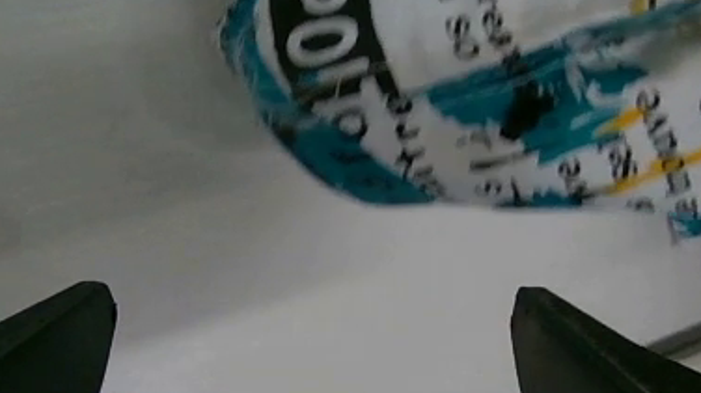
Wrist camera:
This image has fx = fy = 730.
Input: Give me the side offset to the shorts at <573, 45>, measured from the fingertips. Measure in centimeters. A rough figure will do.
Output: 5 cm to the right
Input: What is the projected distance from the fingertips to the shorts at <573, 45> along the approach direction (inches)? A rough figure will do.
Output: 1 in
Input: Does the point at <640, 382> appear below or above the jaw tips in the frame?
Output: below
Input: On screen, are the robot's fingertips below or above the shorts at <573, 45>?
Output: below
